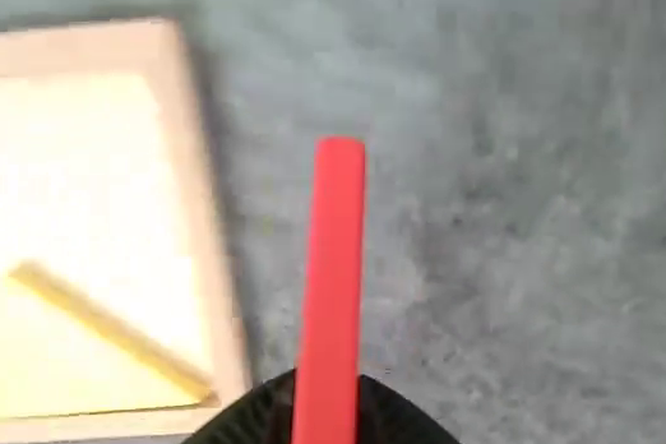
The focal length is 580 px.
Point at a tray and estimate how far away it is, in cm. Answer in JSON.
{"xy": [203, 183], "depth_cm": 16.3}
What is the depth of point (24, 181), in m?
0.17
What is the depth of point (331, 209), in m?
0.10
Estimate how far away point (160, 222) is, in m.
0.17
